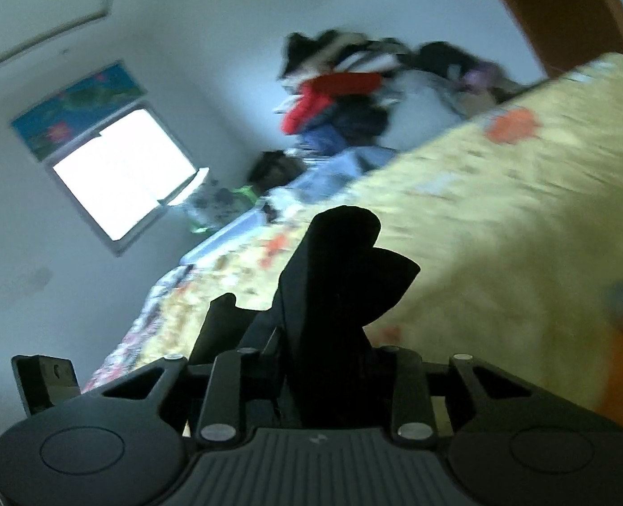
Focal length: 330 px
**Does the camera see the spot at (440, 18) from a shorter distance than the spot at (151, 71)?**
Yes

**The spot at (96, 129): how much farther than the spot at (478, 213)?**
1.96 m

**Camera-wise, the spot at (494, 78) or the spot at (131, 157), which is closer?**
The spot at (494, 78)

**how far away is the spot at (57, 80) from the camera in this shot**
2.08 m

